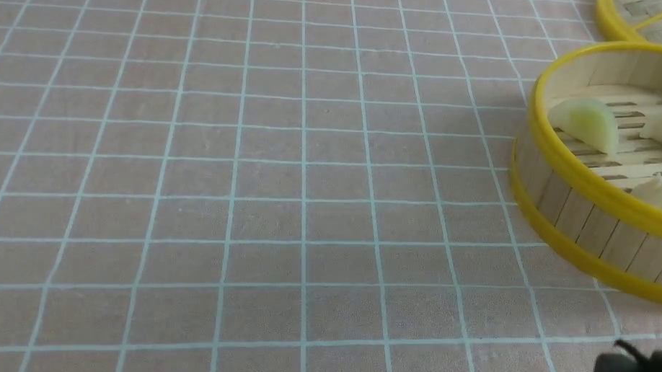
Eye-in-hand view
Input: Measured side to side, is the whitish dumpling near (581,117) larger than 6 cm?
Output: no
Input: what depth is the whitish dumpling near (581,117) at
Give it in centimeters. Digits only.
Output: 48.5
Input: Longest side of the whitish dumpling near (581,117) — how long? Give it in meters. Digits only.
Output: 0.050
